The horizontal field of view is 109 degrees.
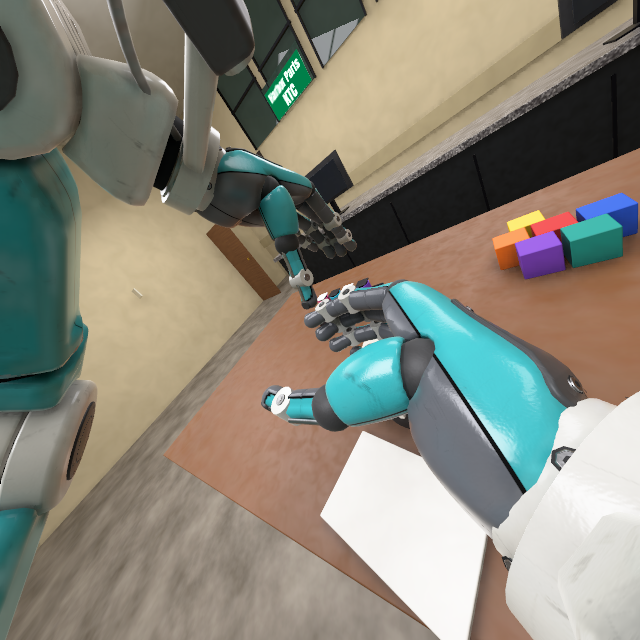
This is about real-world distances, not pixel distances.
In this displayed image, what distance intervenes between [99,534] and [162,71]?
6195 mm

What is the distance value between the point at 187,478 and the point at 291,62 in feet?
18.429

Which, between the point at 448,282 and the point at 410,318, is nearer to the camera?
the point at 410,318

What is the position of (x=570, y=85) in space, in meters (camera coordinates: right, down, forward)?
(1.484, -1.389, 1.342)

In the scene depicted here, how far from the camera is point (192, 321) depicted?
4.458 metres

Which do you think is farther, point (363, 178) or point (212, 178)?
point (363, 178)

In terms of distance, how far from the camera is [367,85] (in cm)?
336.4

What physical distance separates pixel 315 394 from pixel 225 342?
522.3cm

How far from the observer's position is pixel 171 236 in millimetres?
4487

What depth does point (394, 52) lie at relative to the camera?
3055 mm

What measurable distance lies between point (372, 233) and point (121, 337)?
4108 millimetres

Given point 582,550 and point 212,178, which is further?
point 212,178

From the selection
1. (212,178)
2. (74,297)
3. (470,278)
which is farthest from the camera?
(470,278)

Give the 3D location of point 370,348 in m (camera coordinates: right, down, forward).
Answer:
(0.014, 0.008, 0.062)

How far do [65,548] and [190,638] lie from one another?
8.226 feet

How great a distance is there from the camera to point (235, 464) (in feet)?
1.654

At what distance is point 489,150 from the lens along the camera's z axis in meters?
1.671

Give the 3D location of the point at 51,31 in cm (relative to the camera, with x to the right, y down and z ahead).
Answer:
(-7.4, -7.9, 6.2)

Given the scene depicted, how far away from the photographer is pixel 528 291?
1.326 feet

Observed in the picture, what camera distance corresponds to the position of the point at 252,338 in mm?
4006

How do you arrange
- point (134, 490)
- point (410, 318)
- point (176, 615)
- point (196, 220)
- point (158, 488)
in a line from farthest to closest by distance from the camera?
point (196, 220), point (134, 490), point (158, 488), point (176, 615), point (410, 318)

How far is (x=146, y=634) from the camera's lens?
1.217 metres

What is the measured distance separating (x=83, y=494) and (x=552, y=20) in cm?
796.7
